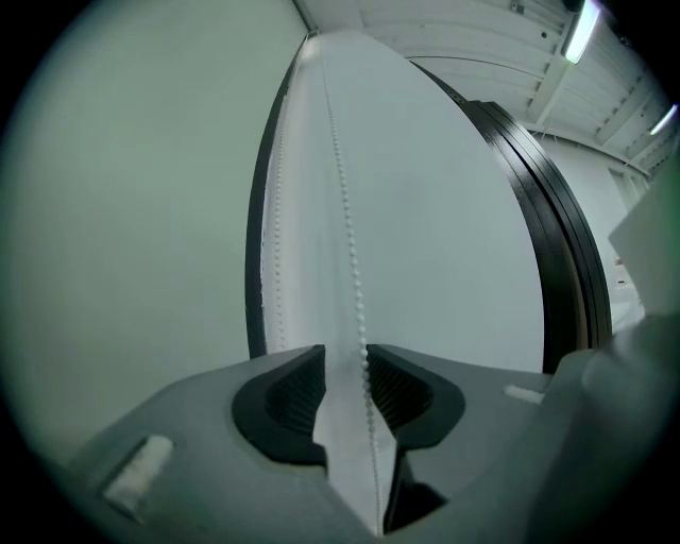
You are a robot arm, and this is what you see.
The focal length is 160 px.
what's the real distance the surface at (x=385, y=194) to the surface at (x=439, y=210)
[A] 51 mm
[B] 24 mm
[A]
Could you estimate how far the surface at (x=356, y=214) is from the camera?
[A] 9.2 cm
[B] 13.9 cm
[B]
